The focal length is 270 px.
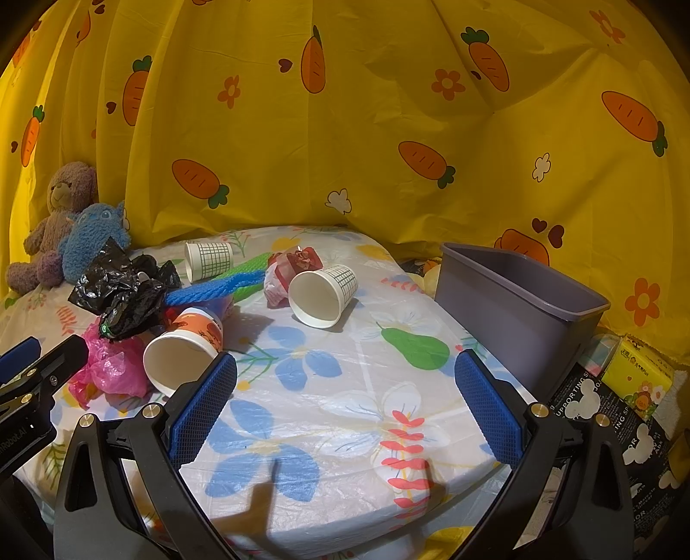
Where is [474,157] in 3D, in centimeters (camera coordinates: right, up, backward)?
(34.7, 33.0, -58.6)

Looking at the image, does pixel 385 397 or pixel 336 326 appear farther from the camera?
pixel 336 326

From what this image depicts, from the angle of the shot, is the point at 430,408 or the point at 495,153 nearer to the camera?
the point at 430,408

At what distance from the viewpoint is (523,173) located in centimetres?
47.7

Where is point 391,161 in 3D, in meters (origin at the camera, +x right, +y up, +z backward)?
(0.119, 0.298, -0.601)

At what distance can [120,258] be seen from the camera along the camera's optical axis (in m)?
0.23

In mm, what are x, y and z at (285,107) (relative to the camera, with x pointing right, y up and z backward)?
(-114, 346, -437)

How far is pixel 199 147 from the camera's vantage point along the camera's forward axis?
504 mm

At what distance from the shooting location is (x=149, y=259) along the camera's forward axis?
0.31 metres

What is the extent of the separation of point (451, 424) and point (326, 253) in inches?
14.56

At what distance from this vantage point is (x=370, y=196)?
1.977 feet

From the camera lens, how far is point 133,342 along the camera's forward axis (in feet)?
0.60

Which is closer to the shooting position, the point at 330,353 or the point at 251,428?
the point at 251,428

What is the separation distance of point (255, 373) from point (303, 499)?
5.29 inches

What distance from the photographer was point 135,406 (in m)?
0.17

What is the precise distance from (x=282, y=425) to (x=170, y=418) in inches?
5.90

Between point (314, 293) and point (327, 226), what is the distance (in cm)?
34.2

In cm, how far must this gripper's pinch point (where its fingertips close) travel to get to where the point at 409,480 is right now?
11.6

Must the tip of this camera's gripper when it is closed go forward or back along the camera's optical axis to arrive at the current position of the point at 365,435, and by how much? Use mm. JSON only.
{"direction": "forward", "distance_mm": 56}

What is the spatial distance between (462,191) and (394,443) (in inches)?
25.81

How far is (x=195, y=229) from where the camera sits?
1.852ft

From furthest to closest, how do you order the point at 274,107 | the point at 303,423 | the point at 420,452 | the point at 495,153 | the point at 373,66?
the point at 495,153
the point at 373,66
the point at 274,107
the point at 303,423
the point at 420,452

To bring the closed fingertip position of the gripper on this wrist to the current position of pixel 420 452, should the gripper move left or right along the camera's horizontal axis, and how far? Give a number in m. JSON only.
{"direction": "right", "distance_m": 0.058}

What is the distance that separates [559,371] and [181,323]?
1.266ft

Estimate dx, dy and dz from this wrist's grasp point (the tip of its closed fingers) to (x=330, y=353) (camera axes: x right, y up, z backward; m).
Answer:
(-0.014, -0.039, -0.145)

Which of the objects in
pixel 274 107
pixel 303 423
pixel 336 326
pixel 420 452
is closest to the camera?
pixel 420 452

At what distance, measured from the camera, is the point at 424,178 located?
625 mm
